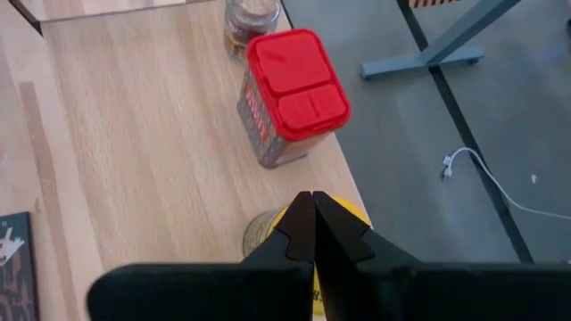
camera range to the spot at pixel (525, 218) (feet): 4.3
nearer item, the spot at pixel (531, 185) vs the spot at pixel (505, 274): spot at pixel (505, 274)
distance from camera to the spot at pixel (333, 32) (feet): 4.3
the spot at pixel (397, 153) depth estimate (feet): 4.0
